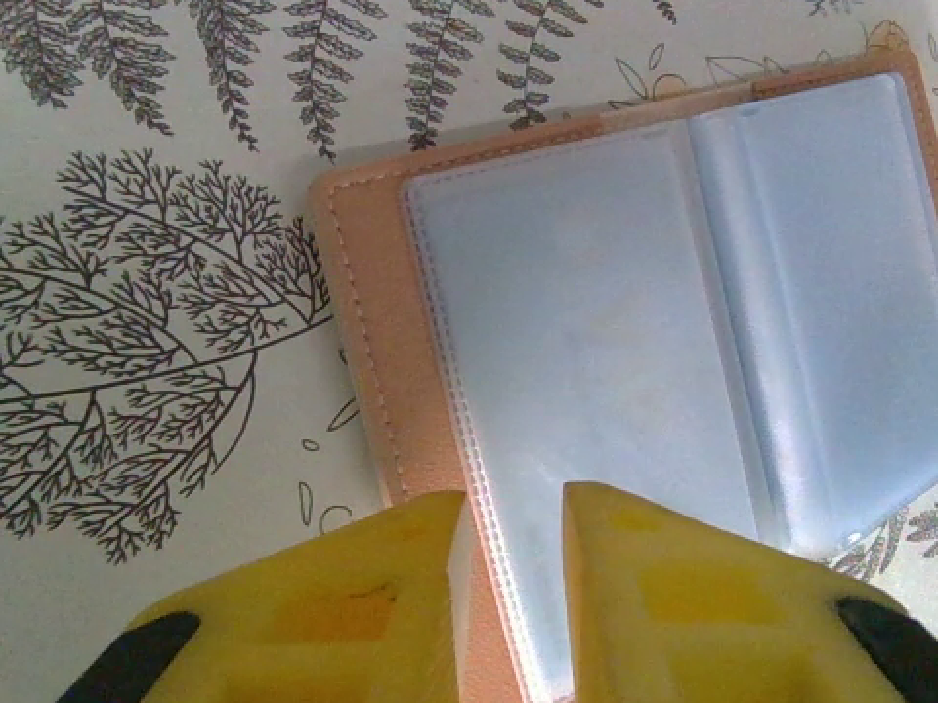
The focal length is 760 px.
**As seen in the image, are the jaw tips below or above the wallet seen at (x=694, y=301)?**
below

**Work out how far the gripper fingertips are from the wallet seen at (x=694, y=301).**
69 millimetres

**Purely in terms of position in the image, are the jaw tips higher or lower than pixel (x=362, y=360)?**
lower

